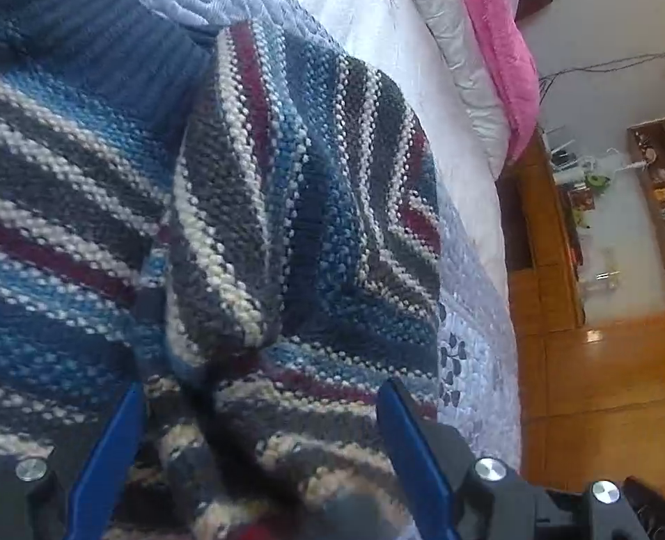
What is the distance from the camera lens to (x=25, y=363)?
0.361 ft

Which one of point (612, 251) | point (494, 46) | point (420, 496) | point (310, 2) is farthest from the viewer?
point (612, 251)

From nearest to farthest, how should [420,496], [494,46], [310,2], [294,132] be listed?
[420,496] < [294,132] < [310,2] < [494,46]

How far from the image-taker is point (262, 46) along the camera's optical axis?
16.9 centimetres

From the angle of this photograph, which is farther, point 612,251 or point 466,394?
point 612,251

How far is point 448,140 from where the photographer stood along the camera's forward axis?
2.308ft

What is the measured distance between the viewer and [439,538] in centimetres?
7.1

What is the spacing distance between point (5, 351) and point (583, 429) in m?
1.97

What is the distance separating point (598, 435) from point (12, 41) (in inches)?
79.50

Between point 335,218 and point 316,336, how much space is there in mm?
46

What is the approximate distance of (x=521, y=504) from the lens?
2.73 inches

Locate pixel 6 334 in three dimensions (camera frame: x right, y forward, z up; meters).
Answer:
(-0.103, 0.107, -0.020)

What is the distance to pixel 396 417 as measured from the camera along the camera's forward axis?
105 millimetres

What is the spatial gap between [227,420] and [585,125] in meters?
2.72

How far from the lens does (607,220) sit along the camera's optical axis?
2298 mm

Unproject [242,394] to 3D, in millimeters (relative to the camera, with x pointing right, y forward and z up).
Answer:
(-29, 135, -41)

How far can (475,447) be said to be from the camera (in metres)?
0.55

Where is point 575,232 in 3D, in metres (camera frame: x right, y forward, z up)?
(1.409, 2.175, 0.221)

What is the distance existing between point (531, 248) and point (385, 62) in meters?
1.76

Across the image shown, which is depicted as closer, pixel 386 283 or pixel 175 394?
pixel 175 394

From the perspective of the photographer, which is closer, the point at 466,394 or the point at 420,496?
the point at 420,496

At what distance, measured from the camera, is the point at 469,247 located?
65.0 centimetres

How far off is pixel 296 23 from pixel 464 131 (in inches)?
25.19
